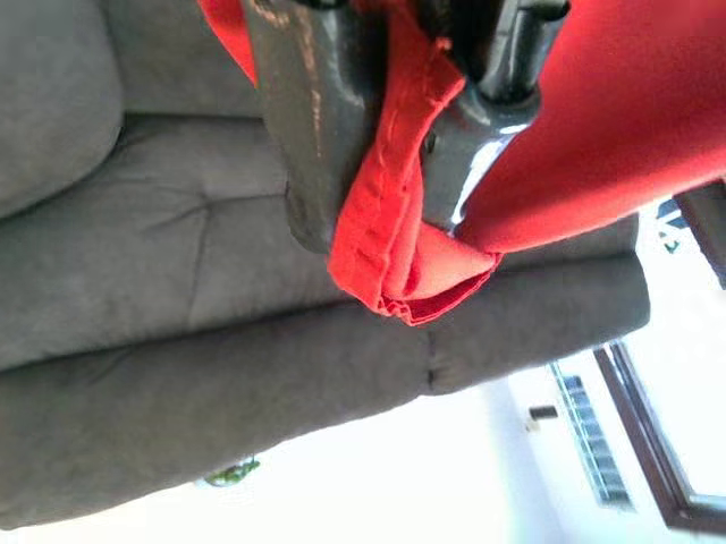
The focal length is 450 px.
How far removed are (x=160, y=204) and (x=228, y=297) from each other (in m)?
0.171

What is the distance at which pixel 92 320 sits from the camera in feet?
2.021

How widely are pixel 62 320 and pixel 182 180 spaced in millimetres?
250

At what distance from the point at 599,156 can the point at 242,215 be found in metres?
0.669

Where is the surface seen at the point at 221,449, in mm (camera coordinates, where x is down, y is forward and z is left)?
(271, 671, 217)

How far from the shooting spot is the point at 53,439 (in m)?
0.582

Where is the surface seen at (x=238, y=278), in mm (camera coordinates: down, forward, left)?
(14, 709, 201)

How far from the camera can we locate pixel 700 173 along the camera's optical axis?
0.087 m

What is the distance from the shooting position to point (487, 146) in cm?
5.9

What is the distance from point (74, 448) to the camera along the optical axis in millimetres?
587

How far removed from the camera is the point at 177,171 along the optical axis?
2.160ft

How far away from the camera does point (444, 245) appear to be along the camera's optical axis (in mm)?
73

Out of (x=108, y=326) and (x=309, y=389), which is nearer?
(x=108, y=326)

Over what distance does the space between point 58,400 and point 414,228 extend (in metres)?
0.697

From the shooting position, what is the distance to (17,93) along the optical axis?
426mm

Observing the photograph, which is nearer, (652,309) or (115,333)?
(115,333)

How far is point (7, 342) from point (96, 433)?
16.6 cm

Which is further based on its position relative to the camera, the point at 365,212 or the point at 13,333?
the point at 13,333

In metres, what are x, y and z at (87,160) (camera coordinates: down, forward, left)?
(-0.145, 0.591, 0.370)

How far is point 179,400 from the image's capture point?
2.104 ft

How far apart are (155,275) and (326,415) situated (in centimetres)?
35.5

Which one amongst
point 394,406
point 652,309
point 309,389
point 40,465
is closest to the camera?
point 40,465

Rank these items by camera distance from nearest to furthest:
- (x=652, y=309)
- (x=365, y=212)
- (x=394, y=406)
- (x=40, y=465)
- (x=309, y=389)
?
(x=365, y=212) < (x=40, y=465) < (x=309, y=389) < (x=394, y=406) < (x=652, y=309)
